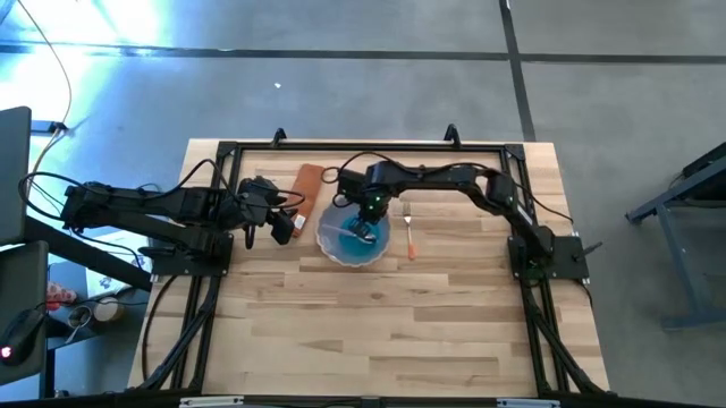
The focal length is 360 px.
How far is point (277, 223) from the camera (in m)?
0.803
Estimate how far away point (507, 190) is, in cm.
74.8
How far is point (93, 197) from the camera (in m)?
0.685
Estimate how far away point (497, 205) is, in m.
0.740
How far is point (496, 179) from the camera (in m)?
0.763
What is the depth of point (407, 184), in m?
0.795
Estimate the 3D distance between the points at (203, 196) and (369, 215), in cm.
42.1
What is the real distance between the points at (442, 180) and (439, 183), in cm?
0.8
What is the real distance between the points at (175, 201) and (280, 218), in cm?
21.2
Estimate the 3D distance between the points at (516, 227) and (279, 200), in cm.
57.3
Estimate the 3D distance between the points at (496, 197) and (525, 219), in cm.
14.0
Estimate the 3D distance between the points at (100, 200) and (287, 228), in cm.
35.7
